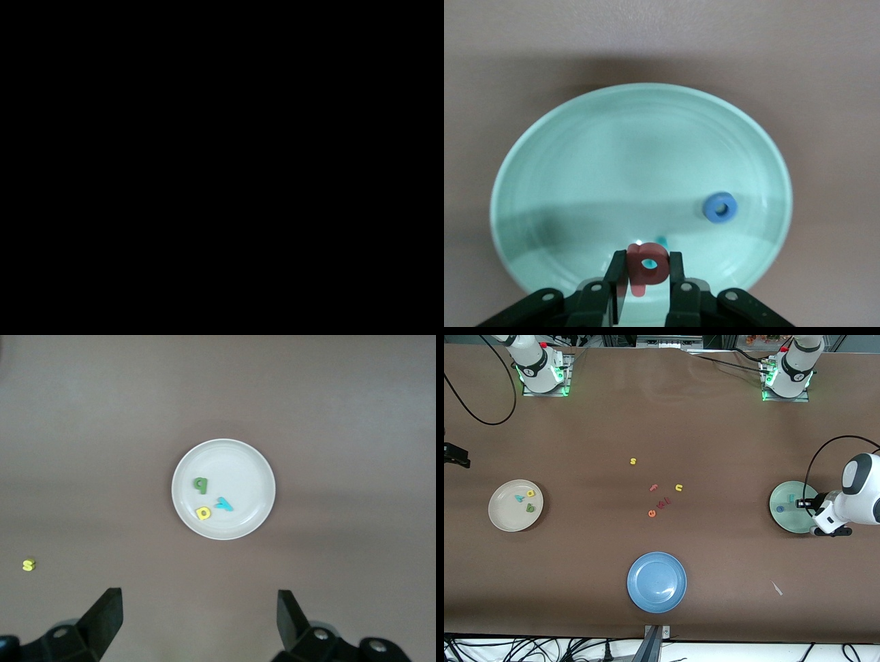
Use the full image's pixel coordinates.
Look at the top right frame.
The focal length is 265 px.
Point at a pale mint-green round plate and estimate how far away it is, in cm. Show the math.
Location: (614, 144)
Opposite edges: (492, 190), (790, 187)
Size in the image = √((790 − 492)² + (190 − 187)²) = 298 px
Physical size ≈ 18.3 cm
Depth = focal length × physical size ÷ size in the image = 265 × 18.3 ÷ 298 = 16.3 cm
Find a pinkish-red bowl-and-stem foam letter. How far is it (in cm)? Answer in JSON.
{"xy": [648, 264], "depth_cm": 15.2}
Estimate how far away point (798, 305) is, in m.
0.272
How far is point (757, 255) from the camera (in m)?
0.208
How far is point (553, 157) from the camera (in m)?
0.165
